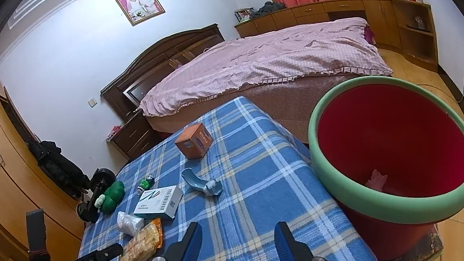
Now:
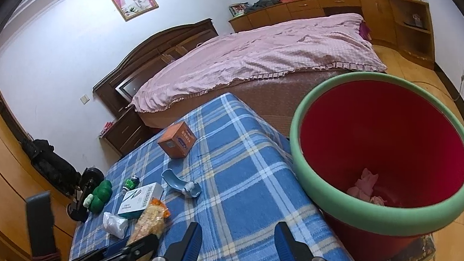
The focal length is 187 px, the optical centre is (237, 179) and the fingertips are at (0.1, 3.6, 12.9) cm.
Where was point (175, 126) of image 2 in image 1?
[192, 127]
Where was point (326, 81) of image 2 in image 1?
[337, 85]
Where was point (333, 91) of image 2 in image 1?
[345, 94]
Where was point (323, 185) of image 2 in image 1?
[342, 178]
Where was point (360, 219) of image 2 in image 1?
[378, 209]
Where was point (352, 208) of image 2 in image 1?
[370, 198]
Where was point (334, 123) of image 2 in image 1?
[347, 125]
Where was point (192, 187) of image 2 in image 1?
[214, 185]
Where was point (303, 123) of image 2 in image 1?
[320, 124]
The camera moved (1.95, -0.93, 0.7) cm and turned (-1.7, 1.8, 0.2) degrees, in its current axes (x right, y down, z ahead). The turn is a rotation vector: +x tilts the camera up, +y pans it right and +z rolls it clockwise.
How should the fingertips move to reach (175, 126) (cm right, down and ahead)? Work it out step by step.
In image 1: (192, 127)
Lens distortion: too large to triangulate
Depth by eye ≈ 31.3 cm
Right of the camera ≈ -11.1 cm
Down from the camera ≈ -9.6 cm
From the fingertips = (right, down, depth) - fingertips = (-11.1, -9.6, 31.3) - (0.1, 3.6, 12.9) = (-11.2, -13.2, 18.4) cm
Between the fingers? no
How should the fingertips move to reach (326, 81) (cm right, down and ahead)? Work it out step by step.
In image 1: (337, 85)
Lens distortion: too large to triangulate
Depth by eye ≈ 22.4 cm
Right of the camera ≈ 13.1 cm
Down from the camera ≈ -14.5 cm
From the fingertips = (right, down, depth) - fingertips = (13.1, -14.5, 22.4) - (0.1, 3.6, 12.9) = (13.0, -18.1, 9.5) cm
Between the fingers? no
